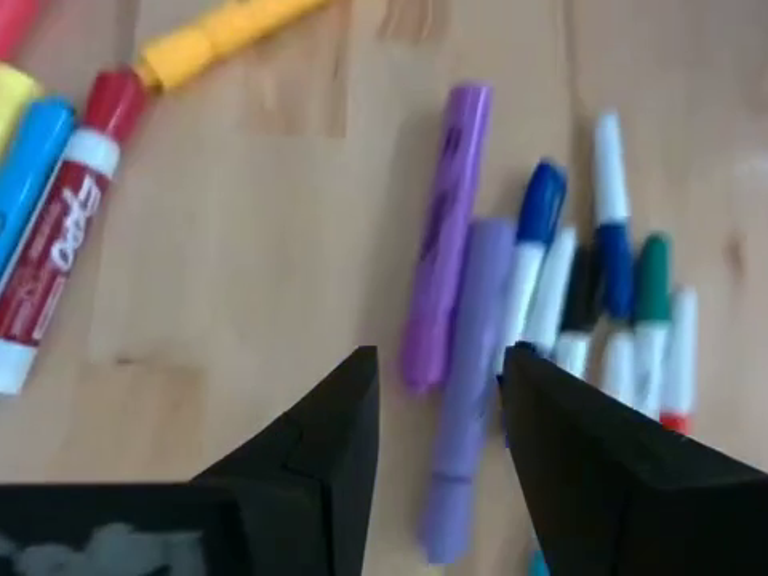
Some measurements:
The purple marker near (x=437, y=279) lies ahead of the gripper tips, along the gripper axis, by 8.8 cm.
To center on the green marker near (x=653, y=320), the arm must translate right.
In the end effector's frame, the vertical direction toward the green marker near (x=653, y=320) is down.
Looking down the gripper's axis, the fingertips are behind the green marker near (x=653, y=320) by 8.8 cm.
